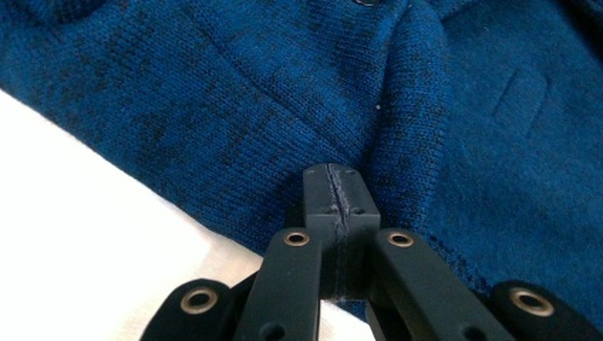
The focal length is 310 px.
Which of the garment at (461,128) or the spot at (117,260) is the shorter distance from the camera? -> spot at (117,260)
Quick one: depth of the spot at (413,67)? Report lengths in cm. Number only. -> 11.3
Judging by depth only, is the spot at (531,179) nearer to the viewer than the spot at (27,311)? Answer yes or no. -> No
the spot at (511,151) further from lens than the spot at (124,115)
Answer yes or no. -> Yes
Estimate depth: the spot at (263,44). Report lengths in cm. Number only. -> 12.5
